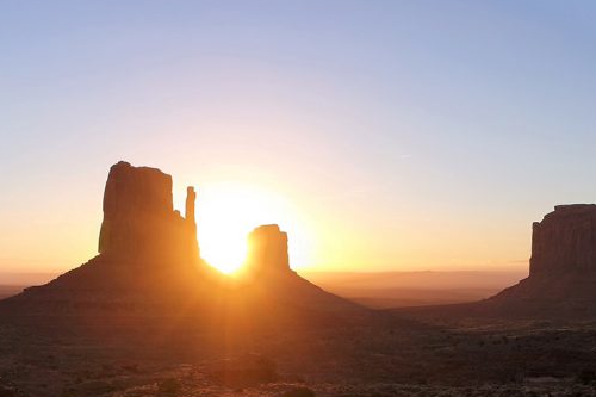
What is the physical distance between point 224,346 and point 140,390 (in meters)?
32.3

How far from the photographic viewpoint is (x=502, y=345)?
74.0 m

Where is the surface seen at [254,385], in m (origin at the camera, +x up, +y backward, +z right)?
(-15.05, -50.58, -3.38)

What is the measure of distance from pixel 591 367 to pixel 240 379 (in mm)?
30902

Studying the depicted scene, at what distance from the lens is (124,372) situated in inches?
2293

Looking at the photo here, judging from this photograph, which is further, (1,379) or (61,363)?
(61,363)

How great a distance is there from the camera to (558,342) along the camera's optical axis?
71484mm

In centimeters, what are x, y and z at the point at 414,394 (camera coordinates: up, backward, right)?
(-1490, -4698, 881)

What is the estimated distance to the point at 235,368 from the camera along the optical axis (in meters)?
54.7

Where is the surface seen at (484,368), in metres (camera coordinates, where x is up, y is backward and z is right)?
(-16.38, -58.81, 17.79)

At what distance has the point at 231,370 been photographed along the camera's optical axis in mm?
54566

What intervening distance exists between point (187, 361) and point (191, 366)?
518 centimetres

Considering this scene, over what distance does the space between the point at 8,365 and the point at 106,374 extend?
32.9 ft

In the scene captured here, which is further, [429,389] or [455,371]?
[455,371]

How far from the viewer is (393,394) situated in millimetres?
47483

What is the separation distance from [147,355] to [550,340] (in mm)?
46571

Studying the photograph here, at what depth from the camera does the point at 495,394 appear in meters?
43.8

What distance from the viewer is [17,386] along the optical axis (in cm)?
4880

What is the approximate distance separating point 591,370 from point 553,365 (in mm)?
4682

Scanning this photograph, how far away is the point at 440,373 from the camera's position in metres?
58.1
